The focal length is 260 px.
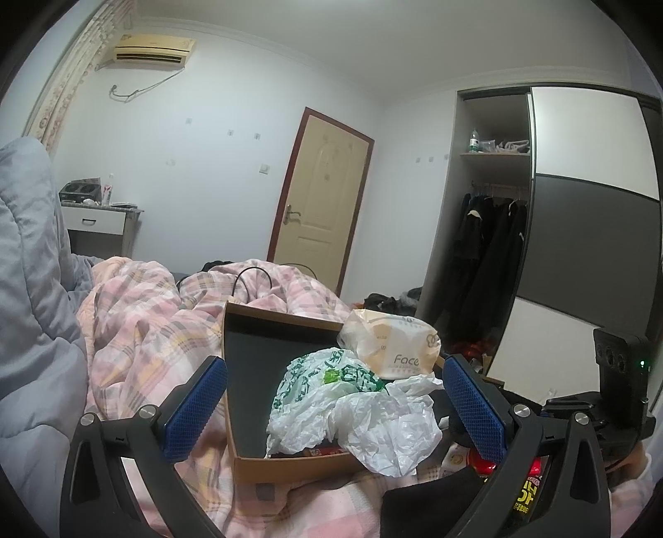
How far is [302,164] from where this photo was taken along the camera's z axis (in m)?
2.272

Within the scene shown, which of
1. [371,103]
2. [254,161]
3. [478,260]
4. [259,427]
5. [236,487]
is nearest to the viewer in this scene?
[236,487]

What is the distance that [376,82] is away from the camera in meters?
2.196

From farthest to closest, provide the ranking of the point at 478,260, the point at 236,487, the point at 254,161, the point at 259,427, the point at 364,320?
the point at 254,161 > the point at 478,260 > the point at 364,320 > the point at 259,427 > the point at 236,487

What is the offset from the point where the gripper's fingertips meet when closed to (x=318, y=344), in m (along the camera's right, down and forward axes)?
(-0.022, 0.052, 0.214)

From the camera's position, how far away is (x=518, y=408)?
0.066m

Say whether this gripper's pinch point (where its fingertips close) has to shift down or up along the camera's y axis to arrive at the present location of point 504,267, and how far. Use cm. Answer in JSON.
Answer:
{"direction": "up", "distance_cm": 10.5}

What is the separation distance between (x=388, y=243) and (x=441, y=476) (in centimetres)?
235.6

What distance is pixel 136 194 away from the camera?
150.3cm

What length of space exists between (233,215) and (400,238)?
152.0cm

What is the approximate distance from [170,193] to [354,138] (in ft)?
6.397

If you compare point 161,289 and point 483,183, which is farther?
point 483,183

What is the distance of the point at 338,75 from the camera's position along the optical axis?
216.6 cm

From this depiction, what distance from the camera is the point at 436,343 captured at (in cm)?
36.2

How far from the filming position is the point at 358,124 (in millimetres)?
2483

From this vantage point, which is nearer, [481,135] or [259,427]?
[259,427]

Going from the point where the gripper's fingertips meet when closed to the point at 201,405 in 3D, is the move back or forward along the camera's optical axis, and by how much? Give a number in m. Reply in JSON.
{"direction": "back", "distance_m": 0.047}

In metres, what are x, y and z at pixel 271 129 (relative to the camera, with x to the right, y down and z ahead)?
(-0.580, -1.404, 2.012)

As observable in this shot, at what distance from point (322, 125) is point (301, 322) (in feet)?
8.301

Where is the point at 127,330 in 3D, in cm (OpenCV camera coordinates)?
(-28.8, 6.8, 26.3)

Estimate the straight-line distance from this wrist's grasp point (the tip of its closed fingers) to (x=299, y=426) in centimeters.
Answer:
6.4

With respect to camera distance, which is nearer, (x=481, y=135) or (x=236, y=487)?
(x=236, y=487)

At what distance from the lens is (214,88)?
1.581 m

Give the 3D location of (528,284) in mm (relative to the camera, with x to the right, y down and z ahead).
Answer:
(867, 13, 898)

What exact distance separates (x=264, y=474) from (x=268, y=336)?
0.639ft

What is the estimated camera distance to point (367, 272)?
8.560 feet

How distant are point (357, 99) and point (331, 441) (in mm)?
3148
